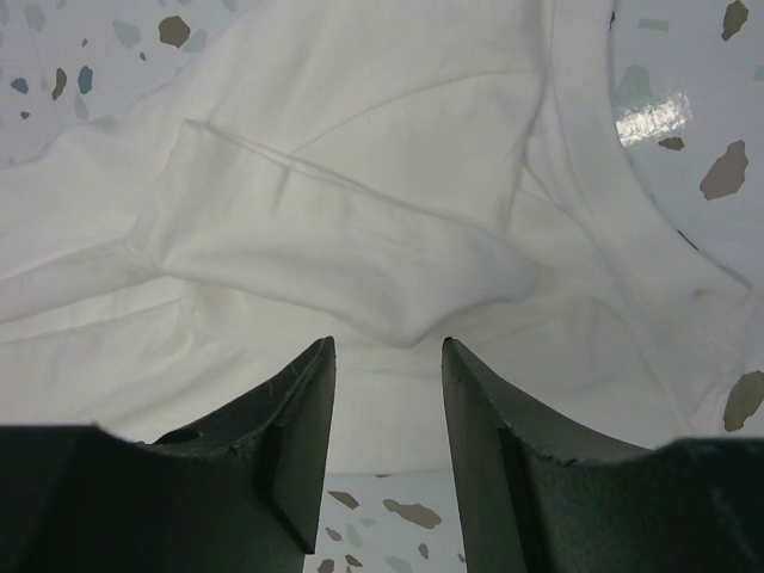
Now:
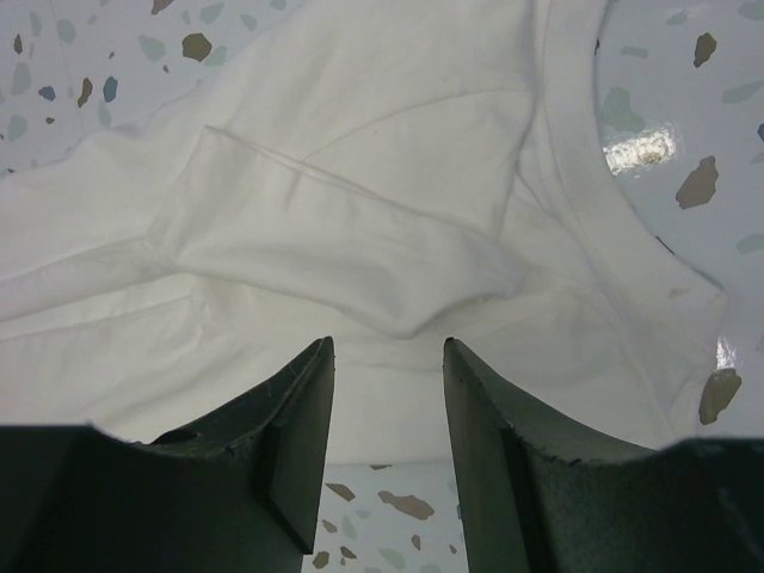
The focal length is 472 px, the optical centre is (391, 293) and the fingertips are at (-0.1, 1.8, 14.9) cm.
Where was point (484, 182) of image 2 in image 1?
[488, 174]
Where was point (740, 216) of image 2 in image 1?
out of view
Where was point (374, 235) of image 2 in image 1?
[370, 235]
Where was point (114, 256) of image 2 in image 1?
[97, 260]
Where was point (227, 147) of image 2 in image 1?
[209, 143]
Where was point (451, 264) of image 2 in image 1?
[454, 265]
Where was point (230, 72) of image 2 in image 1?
[211, 58]
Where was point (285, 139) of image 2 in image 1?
[272, 131]
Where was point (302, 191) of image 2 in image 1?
[292, 188]
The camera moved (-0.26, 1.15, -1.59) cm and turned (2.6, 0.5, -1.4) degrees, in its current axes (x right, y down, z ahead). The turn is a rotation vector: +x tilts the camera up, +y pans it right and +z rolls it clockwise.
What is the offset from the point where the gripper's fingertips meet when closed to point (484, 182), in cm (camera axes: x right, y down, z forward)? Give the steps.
Same point in image 1: (488, 174)
Lens distortion: small
Corrected for the turn = (488, 174) rotated by (-2.6, -0.5, 1.4) degrees = (485, 199)
Shift in y = 199 - 182 = 17 px
Pixels from centre = 199 - 293 = -94 px
Depth = (focal length * move down - pixels from centre * move ahead) / shift = (472 * 1.15 - (-94) * (-1.59)) / 17 = (542.8 - 149.46) / 17 = 393.34 / 17 = 23.1 cm
Right of the camera = (x - centre x) * depth / focal length = (484 - 391) * 23.1 / 472 = 4.6 cm
Down from the camera = (y - centre y) * depth / focal length = (182 - 293) * 23.1 / 472 = -5.4 cm
Offset = (right, down, depth) - fingertips = (4.6, -5.4, 23.1) - (-0.1, 1.8, 14.9) = (4.7, -7.2, 8.2) cm
If I closed now, would that point be between the fingertips? no
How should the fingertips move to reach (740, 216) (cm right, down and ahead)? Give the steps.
Same point in image 1: out of view, so can't triangulate
Depth ~ 19.0 cm
Right of the camera ~ 14.3 cm
Down from the camera ~ -3.2 cm
Offset = (right, down, depth) - fingertips = (14.3, -3.2, 19.0) - (-0.1, 1.8, 14.9) = (14.4, -5.0, 4.1) cm
If I closed now, would that point be between the fingertips? no
